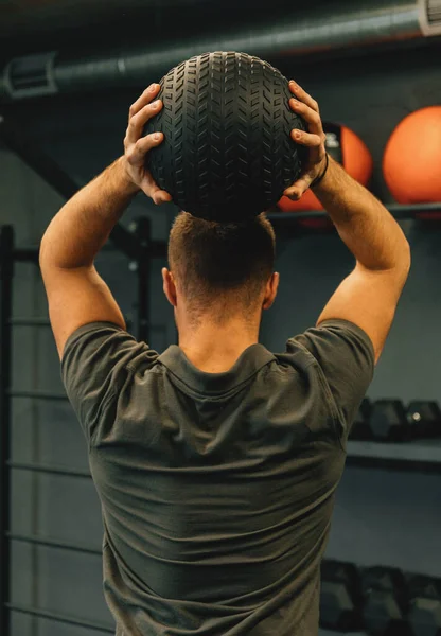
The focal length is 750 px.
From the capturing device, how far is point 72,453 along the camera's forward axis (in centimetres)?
359

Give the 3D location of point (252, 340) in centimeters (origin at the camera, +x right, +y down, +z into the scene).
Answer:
(5, 4, 125)

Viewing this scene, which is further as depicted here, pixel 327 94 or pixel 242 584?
pixel 327 94

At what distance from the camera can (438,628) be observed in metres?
2.34

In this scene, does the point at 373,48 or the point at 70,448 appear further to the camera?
the point at 70,448

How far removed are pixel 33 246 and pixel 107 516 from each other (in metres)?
2.35

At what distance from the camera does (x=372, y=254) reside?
137 cm

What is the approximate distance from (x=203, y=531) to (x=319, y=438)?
230 millimetres

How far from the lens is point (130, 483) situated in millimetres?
1200

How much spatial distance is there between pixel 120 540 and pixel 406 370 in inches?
74.1

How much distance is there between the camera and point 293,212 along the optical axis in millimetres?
2656

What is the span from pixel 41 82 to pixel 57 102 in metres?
0.45

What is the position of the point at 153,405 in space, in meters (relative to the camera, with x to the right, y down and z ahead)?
(-0.10, 0.14, 1.17)

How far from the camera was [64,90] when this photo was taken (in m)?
3.18

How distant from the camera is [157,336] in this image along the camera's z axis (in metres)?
3.39

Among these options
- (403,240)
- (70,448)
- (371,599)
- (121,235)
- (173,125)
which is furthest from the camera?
(70,448)

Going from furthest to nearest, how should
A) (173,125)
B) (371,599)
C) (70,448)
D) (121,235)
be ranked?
1. (70,448)
2. (121,235)
3. (371,599)
4. (173,125)

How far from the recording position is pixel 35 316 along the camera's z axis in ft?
12.1

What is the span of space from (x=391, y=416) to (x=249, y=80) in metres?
1.69

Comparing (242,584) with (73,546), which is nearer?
(242,584)

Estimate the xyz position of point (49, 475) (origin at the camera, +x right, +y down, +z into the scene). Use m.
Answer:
(-0.84, 0.77, 3.66)

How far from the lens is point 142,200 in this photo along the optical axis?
3455mm

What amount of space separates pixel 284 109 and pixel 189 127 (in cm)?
15
